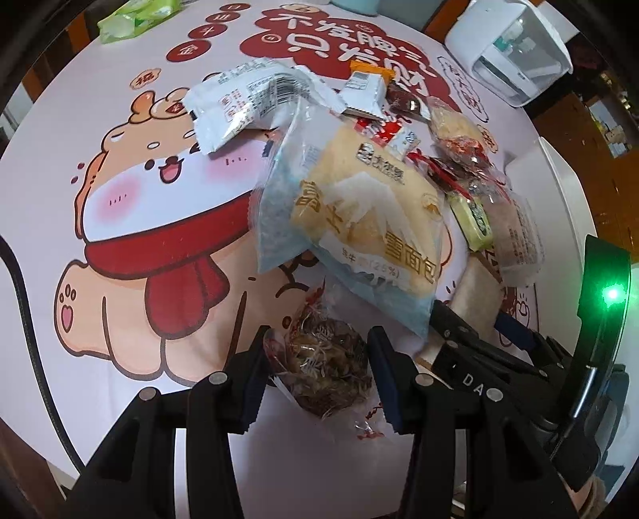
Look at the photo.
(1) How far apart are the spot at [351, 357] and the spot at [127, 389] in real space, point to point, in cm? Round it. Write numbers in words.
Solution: fourteen centimetres
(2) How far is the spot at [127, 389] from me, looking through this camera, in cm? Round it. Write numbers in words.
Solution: eleven centimetres
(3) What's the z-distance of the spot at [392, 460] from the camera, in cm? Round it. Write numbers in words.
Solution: fifteen centimetres
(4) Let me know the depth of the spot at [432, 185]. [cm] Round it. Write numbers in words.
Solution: eighteen centimetres
